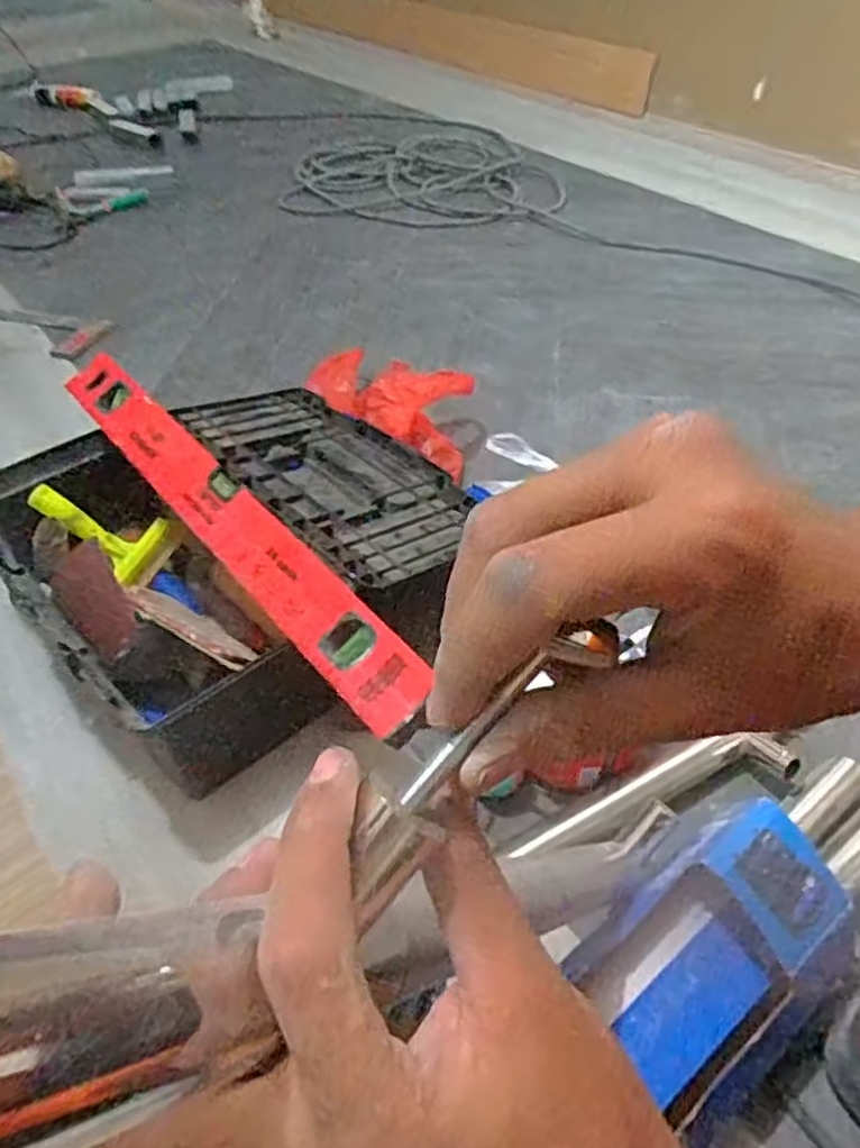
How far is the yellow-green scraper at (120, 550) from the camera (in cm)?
80.3
